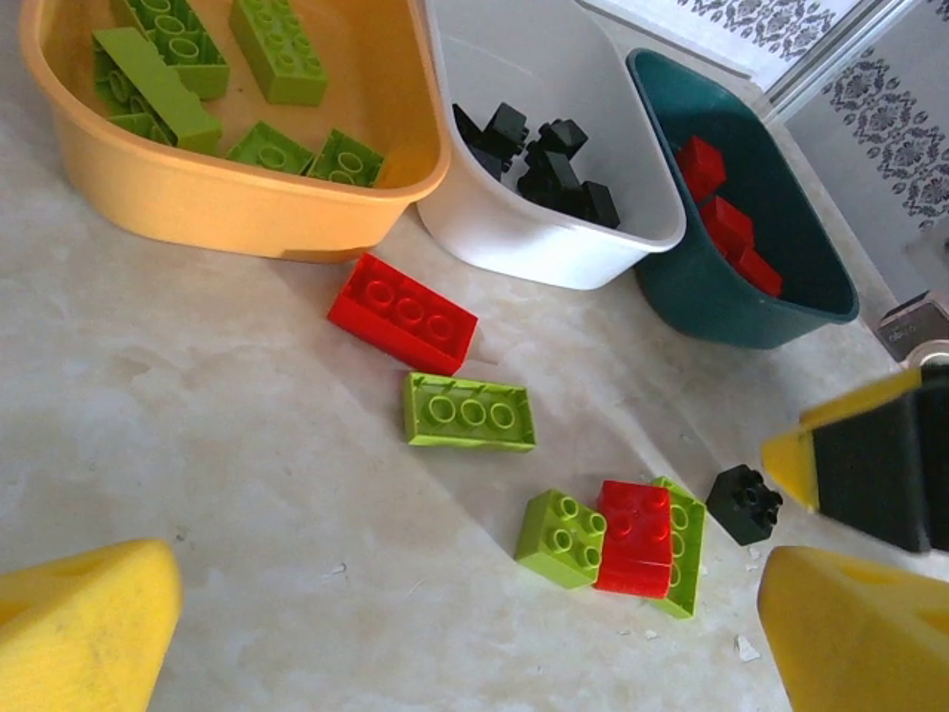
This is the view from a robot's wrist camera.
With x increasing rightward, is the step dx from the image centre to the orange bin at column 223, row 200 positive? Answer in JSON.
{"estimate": "no"}
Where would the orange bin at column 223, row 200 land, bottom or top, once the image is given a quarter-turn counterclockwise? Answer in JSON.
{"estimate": "bottom"}
